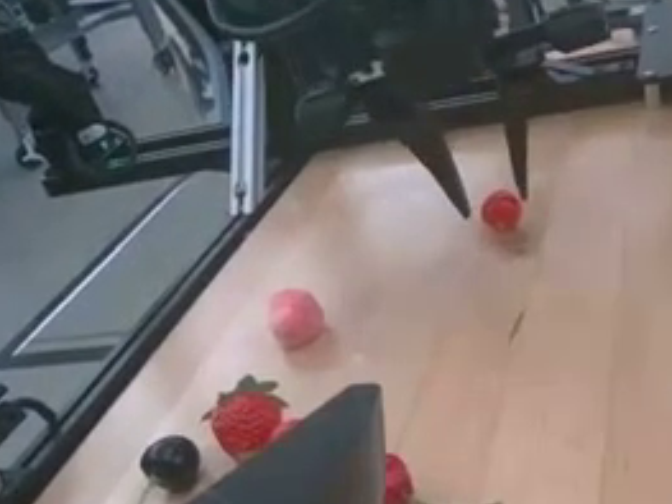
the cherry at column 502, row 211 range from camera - 511 mm.
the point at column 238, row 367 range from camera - 481 mm.
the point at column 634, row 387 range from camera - 348 mm.
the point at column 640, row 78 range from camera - 613 mm.
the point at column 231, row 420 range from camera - 388 mm.
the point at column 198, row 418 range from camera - 450 mm.
